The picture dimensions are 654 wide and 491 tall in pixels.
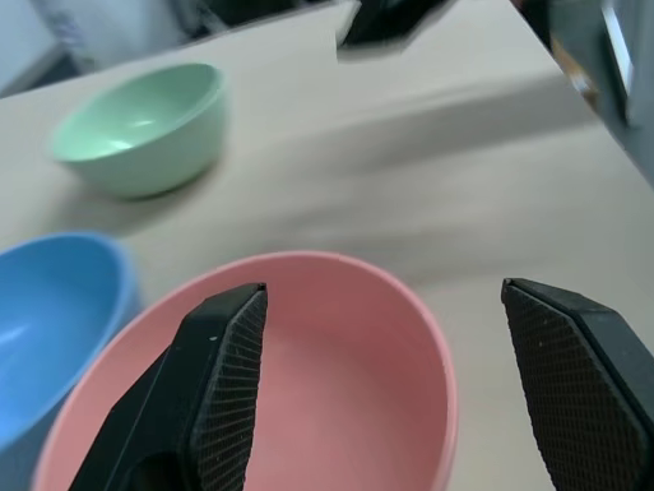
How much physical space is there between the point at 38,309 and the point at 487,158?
0.972 ft

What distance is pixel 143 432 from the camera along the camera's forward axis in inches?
2.36

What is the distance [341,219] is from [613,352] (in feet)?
0.823

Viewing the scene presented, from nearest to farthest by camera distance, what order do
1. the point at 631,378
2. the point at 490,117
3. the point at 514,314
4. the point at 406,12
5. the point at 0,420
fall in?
the point at 631,378
the point at 514,314
the point at 406,12
the point at 0,420
the point at 490,117

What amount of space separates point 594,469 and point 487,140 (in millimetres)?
293

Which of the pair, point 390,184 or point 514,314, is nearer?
point 514,314

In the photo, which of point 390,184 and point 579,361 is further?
point 390,184

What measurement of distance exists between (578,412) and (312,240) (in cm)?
24.2

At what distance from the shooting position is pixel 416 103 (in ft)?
1.288

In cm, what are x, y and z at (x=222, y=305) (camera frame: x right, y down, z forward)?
(-1.7, 1.0, 8.4)

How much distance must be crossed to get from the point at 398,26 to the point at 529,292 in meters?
0.118

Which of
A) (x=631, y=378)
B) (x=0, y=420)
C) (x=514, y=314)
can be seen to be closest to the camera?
(x=631, y=378)

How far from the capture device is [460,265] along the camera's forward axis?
0.836 feet

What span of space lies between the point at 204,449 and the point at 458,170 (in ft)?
0.932

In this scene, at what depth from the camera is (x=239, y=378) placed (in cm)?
7.7

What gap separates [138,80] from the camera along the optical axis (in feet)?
1.481

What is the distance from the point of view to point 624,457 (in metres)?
0.060

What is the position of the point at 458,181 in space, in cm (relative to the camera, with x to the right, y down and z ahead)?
(8.1, -3.9, 30.9)

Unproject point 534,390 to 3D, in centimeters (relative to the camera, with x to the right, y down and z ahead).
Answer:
(3.8, 2.6, 8.9)

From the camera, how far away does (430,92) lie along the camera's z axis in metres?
0.399

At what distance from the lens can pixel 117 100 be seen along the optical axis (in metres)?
0.450

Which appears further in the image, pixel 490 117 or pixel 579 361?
pixel 490 117

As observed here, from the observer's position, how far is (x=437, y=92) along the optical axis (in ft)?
1.301
